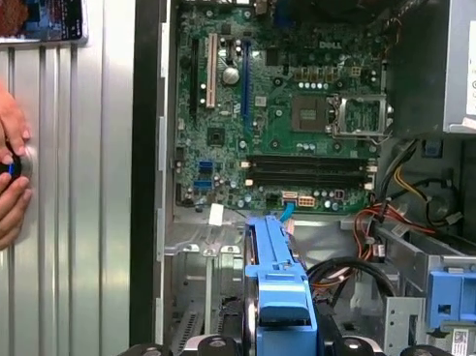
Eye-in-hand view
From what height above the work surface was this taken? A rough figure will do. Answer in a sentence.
The camera is 48 cm above the work surface.
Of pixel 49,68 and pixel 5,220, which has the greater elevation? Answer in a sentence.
Of pixel 49,68 and pixel 5,220, pixel 5,220 is higher.
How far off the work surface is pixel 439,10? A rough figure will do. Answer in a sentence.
Relative to the work surface, the height of pixel 439,10 is 13 cm.
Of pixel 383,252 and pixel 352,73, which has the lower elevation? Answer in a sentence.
The one that's lower is pixel 352,73.
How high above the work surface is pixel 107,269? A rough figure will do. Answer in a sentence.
Relative to the work surface, the height of pixel 107,269 is 0 cm.
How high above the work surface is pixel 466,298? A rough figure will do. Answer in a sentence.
Relative to the work surface, the height of pixel 466,298 is 16 cm.
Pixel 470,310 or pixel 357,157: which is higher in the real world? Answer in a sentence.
The one that's higher is pixel 470,310.
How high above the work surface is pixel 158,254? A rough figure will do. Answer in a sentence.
Pixel 158,254 is 17 cm above the work surface.
